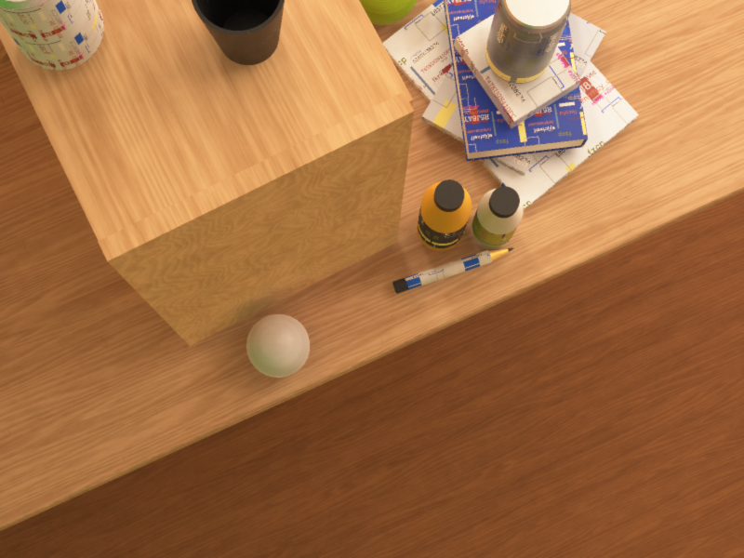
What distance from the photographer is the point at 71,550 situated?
6.705 ft

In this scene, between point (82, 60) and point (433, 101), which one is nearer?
point (82, 60)

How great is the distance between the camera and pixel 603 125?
1399 mm

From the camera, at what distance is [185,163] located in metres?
0.931

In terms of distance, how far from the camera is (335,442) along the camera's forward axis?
208.1 cm

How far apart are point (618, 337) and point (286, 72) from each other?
50.87 inches

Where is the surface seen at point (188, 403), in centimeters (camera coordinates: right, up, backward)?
(-19.7, -13.3, -134.9)

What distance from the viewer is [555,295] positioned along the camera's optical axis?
6.991 feet

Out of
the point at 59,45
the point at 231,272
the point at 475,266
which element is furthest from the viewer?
the point at 475,266

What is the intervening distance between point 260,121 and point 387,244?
17.60 inches

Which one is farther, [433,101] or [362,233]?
[433,101]

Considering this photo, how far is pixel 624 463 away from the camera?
6.819 feet

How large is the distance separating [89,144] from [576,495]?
4.391 ft

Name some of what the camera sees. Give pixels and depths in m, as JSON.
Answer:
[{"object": "cup", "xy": [242, 19], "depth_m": 0.949}, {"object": "marker", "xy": [447, 270], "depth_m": 1.364}]

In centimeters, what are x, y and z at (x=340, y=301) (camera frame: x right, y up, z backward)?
(-3.4, -2.5, -137.1)

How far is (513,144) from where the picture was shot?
1.348 m

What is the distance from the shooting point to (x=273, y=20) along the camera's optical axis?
0.868 m

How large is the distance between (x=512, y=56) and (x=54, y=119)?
50.8 cm
